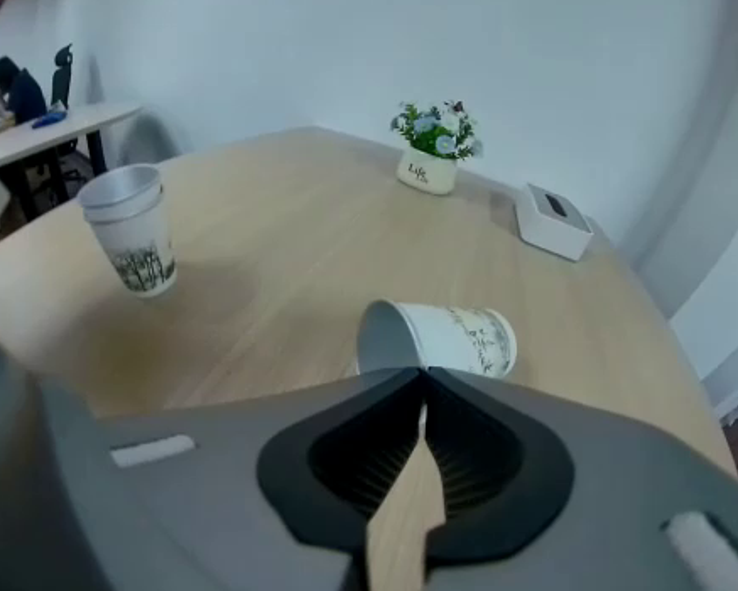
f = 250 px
Input: How far apart are the surface at (497, 272) and the surface at (423, 198) in real space, point to point in cm? Number only.
Output: 22.3
Input: From where the camera stands, is the surface at (497, 272) or the surface at (423, 198) closer?
Output: surface at (497, 272)
Input: Work out how far the surface at (515, 301) is from the surface at (294, 303). (Unit: cm) Number only.
Output: 25.5
Input: How far is the surface at (294, 303) from me, looking through this camera in cm? Number only.
Output: 25.0
Input: Can you tell how far the surface at (250, 271) is from the camera in cm? Number only.
Output: 26.9
Input: How far does the camera sit from the surface at (259, 210) in cm? Number only.
Output: 34.9
